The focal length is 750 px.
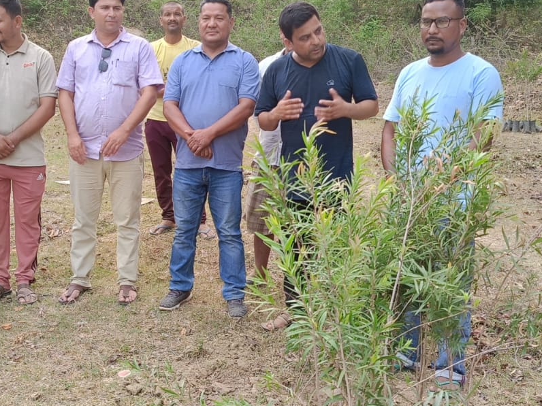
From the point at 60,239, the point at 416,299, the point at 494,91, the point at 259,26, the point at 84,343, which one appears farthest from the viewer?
the point at 259,26

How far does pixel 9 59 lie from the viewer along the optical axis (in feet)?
15.3

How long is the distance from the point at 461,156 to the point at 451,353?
66 centimetres

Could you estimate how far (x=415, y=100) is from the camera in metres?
2.44

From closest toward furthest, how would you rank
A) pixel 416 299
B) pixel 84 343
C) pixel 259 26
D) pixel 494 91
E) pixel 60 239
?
pixel 416 299 → pixel 494 91 → pixel 84 343 → pixel 60 239 → pixel 259 26

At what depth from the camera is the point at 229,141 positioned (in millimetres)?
4626

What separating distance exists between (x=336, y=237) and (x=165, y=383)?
2072 millimetres

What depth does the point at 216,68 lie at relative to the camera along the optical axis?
15.2 feet

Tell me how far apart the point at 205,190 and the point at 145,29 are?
1263 centimetres

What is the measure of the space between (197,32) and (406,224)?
51.3ft

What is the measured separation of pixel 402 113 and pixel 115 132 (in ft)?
8.61

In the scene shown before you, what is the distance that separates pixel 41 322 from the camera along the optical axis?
4.61 metres

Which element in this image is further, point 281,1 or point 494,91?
point 281,1

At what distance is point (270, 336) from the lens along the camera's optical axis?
4.53 meters

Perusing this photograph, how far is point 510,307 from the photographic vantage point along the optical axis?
7.76ft

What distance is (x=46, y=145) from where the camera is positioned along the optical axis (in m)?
9.80

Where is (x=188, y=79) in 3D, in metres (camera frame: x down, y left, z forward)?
(-0.77, 0.52, 4.66)

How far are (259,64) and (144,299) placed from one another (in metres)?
1.78

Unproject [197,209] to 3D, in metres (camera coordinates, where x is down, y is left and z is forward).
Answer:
(0.04, 0.47, 4.77)

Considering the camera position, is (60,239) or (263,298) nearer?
(263,298)

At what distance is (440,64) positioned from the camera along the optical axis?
150 inches

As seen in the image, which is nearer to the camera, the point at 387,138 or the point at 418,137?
the point at 418,137

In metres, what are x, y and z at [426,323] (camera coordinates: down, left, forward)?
(0.37, -0.46, 2.31)
